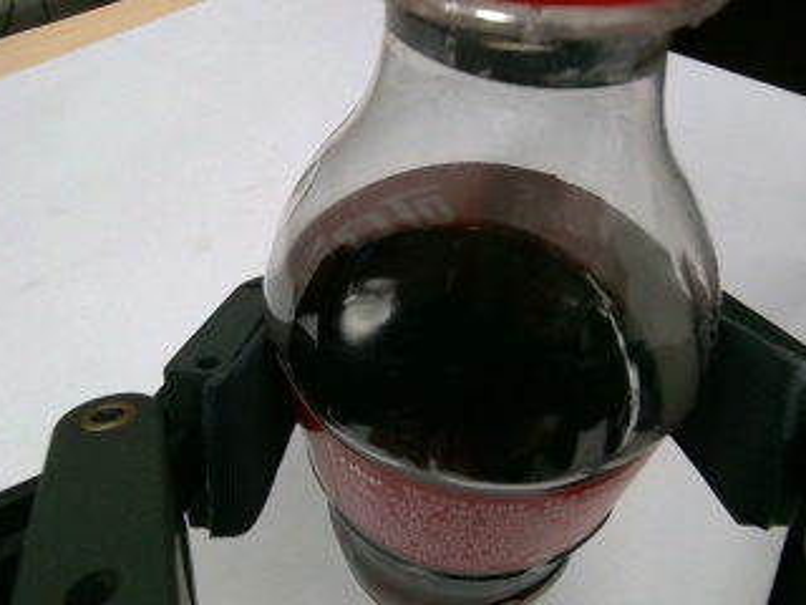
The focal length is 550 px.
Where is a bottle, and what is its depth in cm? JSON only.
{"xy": [494, 281], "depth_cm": 6.7}
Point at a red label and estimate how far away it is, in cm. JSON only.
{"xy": [472, 533], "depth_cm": 7.9}
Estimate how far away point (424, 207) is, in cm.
6.7
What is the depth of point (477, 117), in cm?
6.1
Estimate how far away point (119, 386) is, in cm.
22.0
